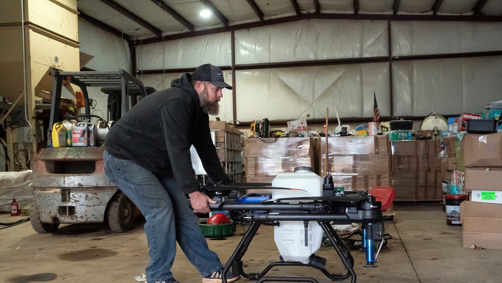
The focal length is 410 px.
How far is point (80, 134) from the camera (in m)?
4.863
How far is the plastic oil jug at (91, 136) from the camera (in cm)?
492.2
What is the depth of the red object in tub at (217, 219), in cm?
482.0
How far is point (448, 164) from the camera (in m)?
6.340
